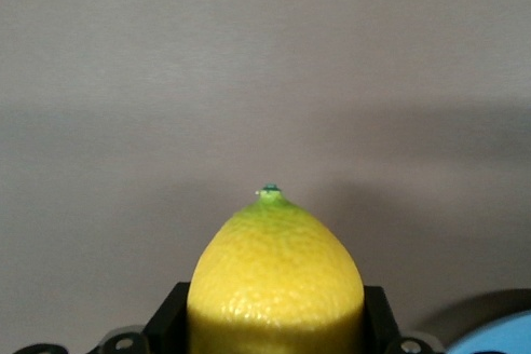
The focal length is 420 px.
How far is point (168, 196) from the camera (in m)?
0.243
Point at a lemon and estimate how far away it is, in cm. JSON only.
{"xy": [276, 298], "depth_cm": 12.1}
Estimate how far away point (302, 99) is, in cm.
23.0
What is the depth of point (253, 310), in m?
0.120
